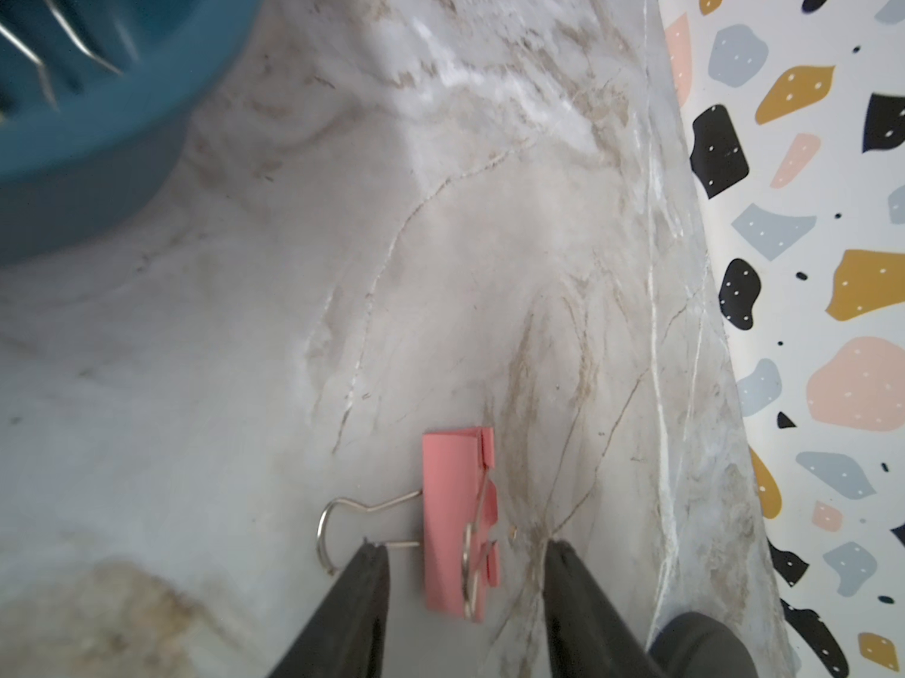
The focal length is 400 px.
The lateral shift required before the jaws line up with the pink binder clip at (462, 508) is 0.3 cm to the left.
